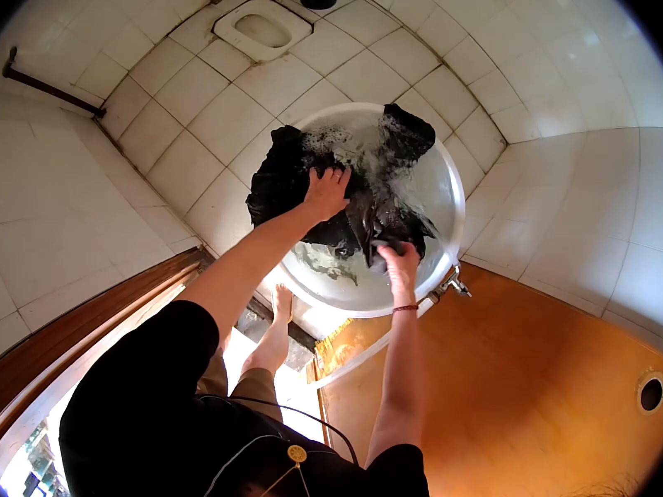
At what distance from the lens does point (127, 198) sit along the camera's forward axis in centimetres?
68.5

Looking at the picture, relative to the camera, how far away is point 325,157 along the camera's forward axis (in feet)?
1.727

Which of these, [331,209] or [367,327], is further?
[367,327]

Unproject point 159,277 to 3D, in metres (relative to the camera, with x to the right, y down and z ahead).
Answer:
(-0.459, 0.075, 0.568)

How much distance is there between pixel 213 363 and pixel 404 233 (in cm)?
56.2

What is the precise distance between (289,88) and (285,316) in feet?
3.249

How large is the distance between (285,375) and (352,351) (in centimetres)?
46.3

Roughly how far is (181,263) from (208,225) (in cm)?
33.1

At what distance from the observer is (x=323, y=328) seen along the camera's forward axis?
110.8 cm

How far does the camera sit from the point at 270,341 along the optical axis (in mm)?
751

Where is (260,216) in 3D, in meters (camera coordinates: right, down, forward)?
(-0.147, -0.068, 0.516)

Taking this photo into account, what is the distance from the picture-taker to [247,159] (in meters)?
0.987

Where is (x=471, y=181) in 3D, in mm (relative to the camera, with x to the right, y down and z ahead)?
(714, -345, 1127)

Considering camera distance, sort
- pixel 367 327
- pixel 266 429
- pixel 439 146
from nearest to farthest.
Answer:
pixel 266 429 < pixel 439 146 < pixel 367 327

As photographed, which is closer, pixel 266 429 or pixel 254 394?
pixel 266 429

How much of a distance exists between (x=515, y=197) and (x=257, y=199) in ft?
3.160

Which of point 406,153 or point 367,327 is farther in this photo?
point 367,327

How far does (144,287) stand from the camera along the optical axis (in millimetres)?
482

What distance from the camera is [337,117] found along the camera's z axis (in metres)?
0.509

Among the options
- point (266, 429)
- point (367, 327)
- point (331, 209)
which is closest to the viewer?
point (266, 429)

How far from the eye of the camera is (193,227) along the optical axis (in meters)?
1.008

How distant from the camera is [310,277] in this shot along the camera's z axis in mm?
600

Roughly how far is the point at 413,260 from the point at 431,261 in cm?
22.4
